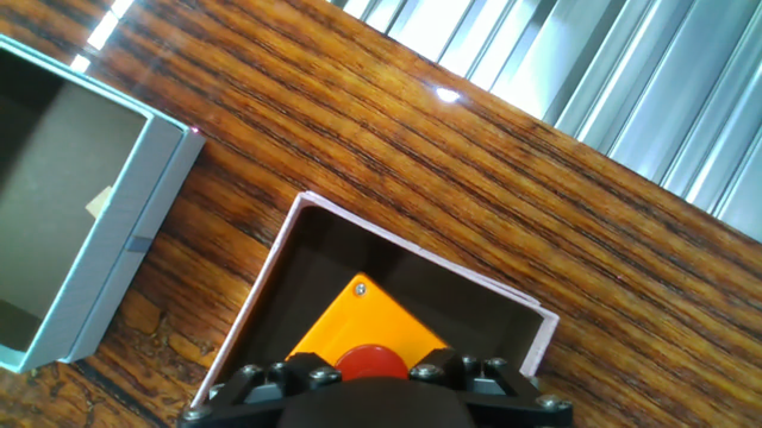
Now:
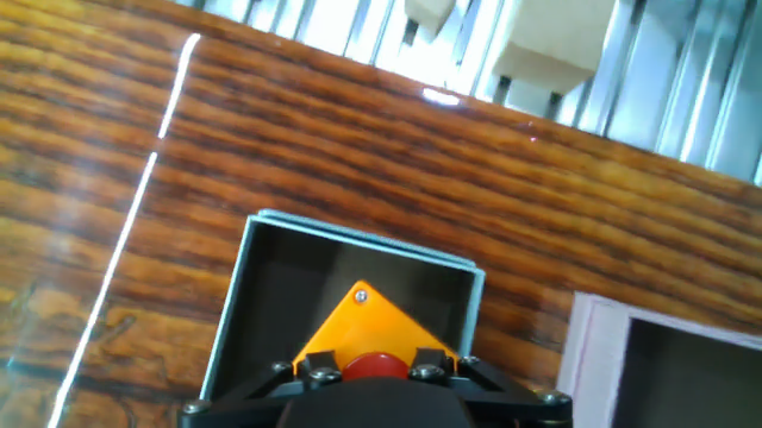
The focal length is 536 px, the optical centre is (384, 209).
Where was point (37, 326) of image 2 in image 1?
out of view
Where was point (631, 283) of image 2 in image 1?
[374, 198]
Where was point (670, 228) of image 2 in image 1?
[431, 149]
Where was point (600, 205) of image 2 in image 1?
[362, 107]
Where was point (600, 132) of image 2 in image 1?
[382, 30]
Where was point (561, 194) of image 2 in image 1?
[322, 87]
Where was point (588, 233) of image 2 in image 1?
[341, 135]
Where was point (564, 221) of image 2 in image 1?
[319, 117]
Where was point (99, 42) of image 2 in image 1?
out of view
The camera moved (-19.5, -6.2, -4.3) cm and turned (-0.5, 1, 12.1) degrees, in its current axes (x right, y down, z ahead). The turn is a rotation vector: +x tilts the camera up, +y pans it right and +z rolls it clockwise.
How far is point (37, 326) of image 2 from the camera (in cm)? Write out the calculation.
Same point in image 1: out of view, so can't triangulate
Estimated depth ≈ 38.8 cm
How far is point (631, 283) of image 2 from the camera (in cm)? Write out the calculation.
Same point in image 1: (374, 198)
Lens distortion: small
With the camera's turn undone = (374, 198) rotated by (0.5, -1, -12.1) degrees = (362, 197)
Shift in x = 362 − 631 = -269 px
Pixels from centre = 362 − 384 = -22 px
Depth = (focal length × move right − pixels from centre × move ahead) / shift = (536 × (-19.5) − (-22) × (-4.3)) / (-269) = (-10452 − 94.6) / (-269) = -10546.6 / (-269) = 39.2 cm
